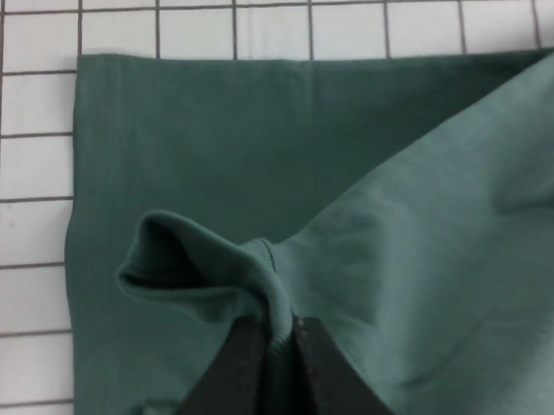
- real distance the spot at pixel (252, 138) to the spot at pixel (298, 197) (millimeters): 46
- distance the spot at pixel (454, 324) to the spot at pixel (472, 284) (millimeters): 25
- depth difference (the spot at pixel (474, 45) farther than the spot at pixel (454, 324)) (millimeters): 67
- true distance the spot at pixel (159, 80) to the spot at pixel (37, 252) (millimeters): 125
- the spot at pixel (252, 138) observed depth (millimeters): 334
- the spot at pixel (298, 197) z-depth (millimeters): 326
